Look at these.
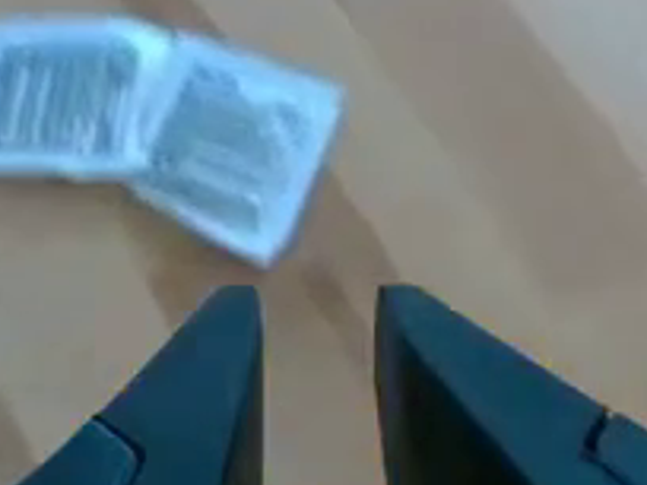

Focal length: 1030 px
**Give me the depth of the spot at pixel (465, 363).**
approximately 9 cm

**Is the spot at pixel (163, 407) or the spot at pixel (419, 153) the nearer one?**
the spot at pixel (163, 407)

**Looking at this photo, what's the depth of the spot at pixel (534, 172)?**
approximately 29 cm

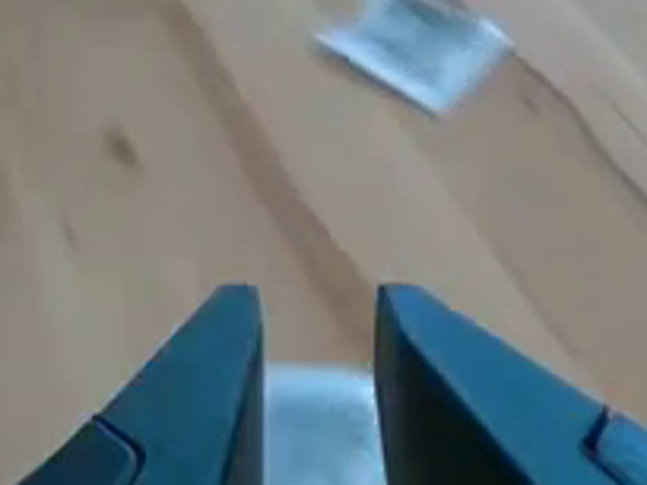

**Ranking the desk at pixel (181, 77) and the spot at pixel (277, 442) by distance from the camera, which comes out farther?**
the desk at pixel (181, 77)

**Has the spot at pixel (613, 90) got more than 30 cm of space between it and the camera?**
yes

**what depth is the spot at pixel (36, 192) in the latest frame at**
approximately 35 cm

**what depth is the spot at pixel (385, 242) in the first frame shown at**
approximately 28 cm

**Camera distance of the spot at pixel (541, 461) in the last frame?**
approximately 7 cm

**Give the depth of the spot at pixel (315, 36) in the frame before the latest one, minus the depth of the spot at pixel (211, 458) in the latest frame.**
23 cm

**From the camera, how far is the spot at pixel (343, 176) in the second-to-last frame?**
approximately 28 cm

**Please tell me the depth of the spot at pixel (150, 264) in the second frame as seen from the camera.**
approximately 33 cm

